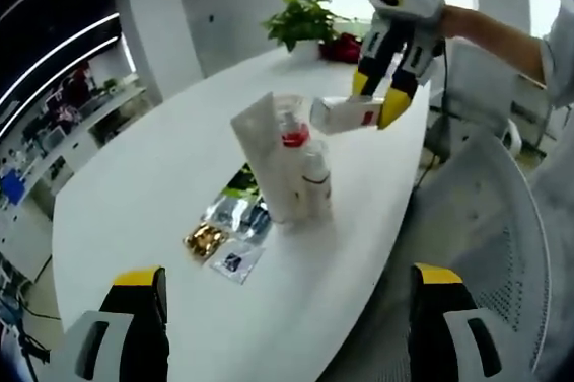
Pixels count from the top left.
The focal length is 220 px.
[request] Work out which of the potted plant seen at (304, 26) and the cream tube seen at (255, 126) is closer to the camera.
[reply] the cream tube
[request] Planning a pinch grasp: is the bottle seen at (315, 176) narrower than the 2 cm finger gap? Answer yes or no.
[reply] no
[request] Tell me the distance from the camera to the bottle seen at (315, 176). Answer in cm. No need to be exact.
[reply] 24 cm
